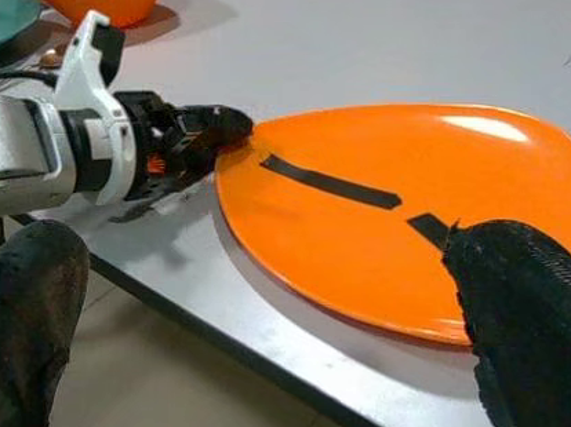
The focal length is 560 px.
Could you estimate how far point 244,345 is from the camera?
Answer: 0.259 m.
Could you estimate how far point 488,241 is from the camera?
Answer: 0.090 m.
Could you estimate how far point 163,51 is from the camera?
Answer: 0.528 m.
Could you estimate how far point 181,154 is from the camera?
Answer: 0.318 m.
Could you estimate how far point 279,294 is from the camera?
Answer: 0.283 m.
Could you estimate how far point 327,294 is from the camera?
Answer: 0.281 m.
